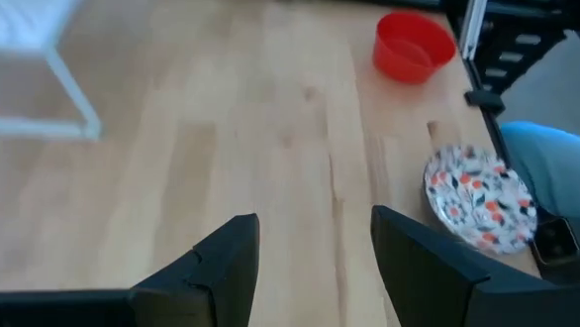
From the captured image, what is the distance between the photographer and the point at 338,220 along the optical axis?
0.356 m

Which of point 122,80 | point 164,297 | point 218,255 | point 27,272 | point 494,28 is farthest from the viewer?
point 494,28

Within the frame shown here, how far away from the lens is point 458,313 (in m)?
0.062

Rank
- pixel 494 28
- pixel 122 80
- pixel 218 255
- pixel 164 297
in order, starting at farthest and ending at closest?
pixel 494 28
pixel 122 80
pixel 218 255
pixel 164 297

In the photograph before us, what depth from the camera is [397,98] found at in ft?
1.516

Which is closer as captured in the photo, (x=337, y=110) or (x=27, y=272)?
(x=27, y=272)

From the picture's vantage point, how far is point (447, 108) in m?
0.466

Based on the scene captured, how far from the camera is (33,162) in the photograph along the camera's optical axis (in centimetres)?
34.0

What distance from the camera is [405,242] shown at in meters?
0.082

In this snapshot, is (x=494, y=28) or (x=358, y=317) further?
(x=494, y=28)

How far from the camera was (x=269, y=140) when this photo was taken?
0.396m

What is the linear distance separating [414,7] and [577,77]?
198.4 centimetres

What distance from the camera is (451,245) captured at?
76 millimetres

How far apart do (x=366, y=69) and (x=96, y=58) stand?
382 millimetres

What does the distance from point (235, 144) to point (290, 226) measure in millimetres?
120

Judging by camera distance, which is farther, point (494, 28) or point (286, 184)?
point (494, 28)

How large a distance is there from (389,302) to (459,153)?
18.2 centimetres

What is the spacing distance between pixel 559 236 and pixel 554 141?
11.3 cm

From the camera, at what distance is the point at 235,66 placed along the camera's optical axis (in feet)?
1.477

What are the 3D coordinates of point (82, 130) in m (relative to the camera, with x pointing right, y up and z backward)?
(-0.241, 0.038, -0.364)

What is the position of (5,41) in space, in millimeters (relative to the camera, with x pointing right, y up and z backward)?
(-224, 96, -244)

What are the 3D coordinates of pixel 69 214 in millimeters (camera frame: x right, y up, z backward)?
(-224, -52, -318)

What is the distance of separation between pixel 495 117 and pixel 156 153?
48.4 centimetres
